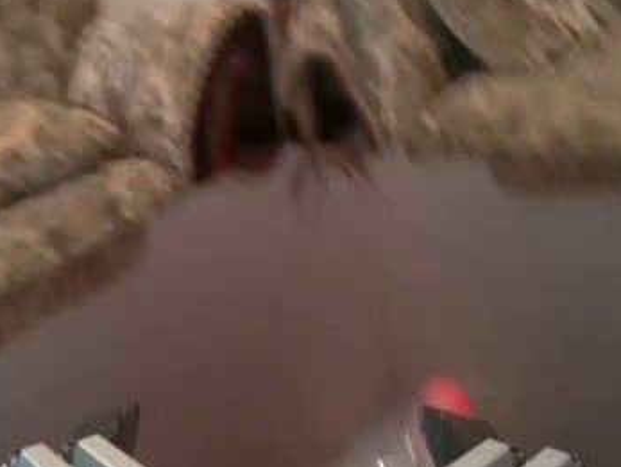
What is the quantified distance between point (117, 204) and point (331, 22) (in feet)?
1.767

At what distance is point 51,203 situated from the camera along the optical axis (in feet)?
3.780

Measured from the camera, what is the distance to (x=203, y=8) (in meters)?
1.293

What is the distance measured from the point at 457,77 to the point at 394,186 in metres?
0.660

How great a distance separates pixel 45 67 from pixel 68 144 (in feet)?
1.565

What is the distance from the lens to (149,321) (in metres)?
0.565

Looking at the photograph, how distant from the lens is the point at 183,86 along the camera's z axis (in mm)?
1266

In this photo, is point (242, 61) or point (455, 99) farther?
point (242, 61)

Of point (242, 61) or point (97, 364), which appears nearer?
point (97, 364)

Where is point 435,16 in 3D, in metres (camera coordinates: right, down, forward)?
(0.269, -0.357, 1.311)

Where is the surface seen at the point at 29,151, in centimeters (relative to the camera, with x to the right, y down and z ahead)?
(-60.0, -13.3, 118.0)

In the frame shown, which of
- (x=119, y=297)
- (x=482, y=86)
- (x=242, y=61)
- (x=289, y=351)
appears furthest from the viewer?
(x=242, y=61)

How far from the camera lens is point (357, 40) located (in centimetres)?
127.5

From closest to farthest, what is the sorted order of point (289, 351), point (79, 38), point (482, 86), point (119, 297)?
point (289, 351) < point (119, 297) < point (482, 86) < point (79, 38)

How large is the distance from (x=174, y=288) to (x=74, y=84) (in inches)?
46.44

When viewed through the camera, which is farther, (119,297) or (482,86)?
(482,86)

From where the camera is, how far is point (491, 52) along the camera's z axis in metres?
1.255

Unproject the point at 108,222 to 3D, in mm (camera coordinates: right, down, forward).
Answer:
(-396, -17, 1100)

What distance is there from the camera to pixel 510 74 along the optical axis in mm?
1209

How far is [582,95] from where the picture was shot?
3.515 feet

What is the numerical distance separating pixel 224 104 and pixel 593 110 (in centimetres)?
74.6

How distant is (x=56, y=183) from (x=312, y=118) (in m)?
0.609

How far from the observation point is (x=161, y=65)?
1.317 m
